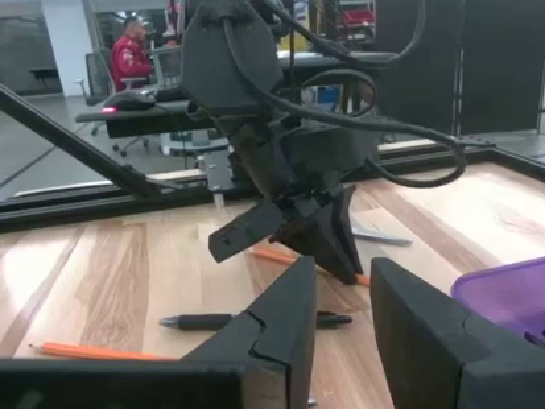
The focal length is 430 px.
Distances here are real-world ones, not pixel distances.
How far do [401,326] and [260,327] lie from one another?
29mm

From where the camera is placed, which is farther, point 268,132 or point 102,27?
point 102,27

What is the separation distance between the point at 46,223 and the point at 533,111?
3.71m

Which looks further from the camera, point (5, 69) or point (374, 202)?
point (5, 69)

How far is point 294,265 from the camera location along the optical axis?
0.324ft

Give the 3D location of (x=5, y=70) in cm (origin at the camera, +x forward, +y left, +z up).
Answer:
(439.5, 264.0, 133.4)

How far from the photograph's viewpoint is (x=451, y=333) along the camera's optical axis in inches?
2.56

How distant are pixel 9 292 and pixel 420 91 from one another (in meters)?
3.46

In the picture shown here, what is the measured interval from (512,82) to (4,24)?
4676 millimetres

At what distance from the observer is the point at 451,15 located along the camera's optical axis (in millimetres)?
3177

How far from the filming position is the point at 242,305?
35.3 cm

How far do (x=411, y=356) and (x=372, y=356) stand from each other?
22.2cm

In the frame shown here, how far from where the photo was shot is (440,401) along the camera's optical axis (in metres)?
0.07

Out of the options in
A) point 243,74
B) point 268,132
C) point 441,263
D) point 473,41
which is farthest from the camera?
point 473,41

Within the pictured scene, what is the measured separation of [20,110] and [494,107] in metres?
3.59

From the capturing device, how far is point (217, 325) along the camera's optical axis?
0.33 meters

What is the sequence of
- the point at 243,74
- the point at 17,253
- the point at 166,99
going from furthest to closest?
the point at 166,99, the point at 17,253, the point at 243,74

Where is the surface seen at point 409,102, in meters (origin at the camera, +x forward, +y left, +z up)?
(3.433, -1.131, 0.839)

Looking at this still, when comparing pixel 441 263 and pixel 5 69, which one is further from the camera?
pixel 5 69

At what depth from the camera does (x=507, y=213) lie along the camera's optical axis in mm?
469

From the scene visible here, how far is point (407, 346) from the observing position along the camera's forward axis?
78 millimetres

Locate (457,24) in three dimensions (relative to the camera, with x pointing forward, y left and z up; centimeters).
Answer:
(319.3, -143.4, 139.6)

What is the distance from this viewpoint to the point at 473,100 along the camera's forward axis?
3.35 metres
